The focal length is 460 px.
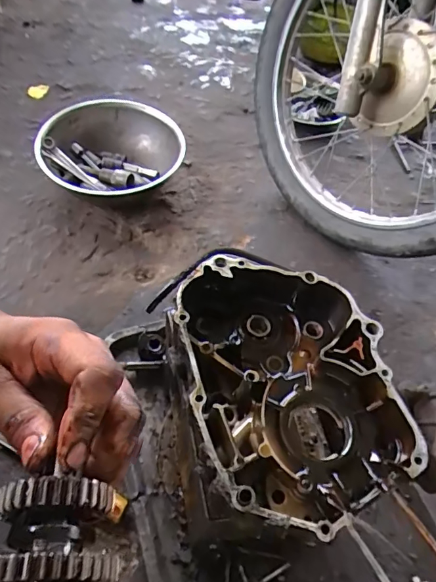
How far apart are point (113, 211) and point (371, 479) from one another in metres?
0.649

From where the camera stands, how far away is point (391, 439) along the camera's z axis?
1.266ft

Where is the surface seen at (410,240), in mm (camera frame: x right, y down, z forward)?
(305, -81, 725)

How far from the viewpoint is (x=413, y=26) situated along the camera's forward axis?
644 mm

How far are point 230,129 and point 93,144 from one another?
321 millimetres

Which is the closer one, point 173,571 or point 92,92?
point 173,571

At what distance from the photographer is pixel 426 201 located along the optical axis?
0.963m

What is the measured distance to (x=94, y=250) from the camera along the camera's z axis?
80.6 centimetres

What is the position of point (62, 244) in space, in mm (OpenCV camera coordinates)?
(-270, -81, 797)

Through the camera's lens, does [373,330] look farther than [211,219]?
No

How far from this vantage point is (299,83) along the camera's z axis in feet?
3.593

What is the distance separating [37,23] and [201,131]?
0.597 m

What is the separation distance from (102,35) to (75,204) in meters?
0.616

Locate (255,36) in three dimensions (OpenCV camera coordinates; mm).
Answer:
(102, -690, 1242)

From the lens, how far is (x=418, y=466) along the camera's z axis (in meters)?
0.354

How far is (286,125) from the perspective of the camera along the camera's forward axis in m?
0.865

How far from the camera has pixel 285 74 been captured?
2.610ft

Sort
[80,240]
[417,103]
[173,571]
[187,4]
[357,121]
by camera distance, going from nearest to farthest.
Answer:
[173,571] < [417,103] < [357,121] < [80,240] < [187,4]

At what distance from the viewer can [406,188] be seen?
99.5 cm

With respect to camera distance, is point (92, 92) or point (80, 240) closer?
point (80, 240)

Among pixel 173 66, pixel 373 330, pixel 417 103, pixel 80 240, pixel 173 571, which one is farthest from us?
pixel 173 66

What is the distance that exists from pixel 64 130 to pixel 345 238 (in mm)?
567

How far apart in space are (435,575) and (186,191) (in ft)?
2.379
